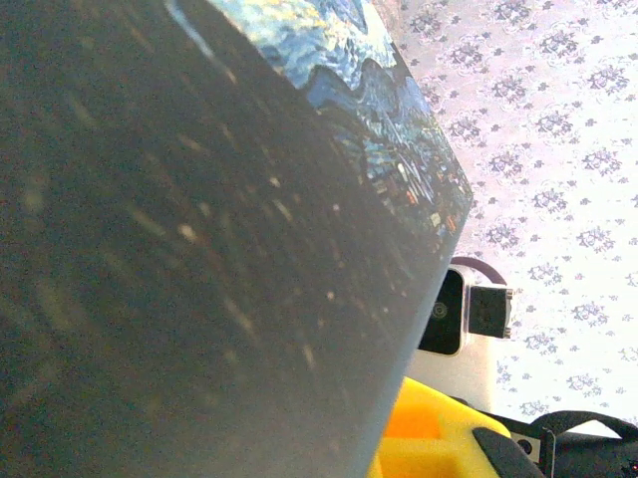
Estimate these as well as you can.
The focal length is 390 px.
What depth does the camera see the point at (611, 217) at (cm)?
Depth: 57.7 cm.
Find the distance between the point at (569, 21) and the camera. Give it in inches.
About 22.4 in.
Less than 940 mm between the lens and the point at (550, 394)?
Yep.
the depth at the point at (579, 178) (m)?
Close to 0.586 m.
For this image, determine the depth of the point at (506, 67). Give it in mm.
Estimated at 606 mm.
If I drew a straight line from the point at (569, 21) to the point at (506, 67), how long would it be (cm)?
I'd say 9.9 cm.
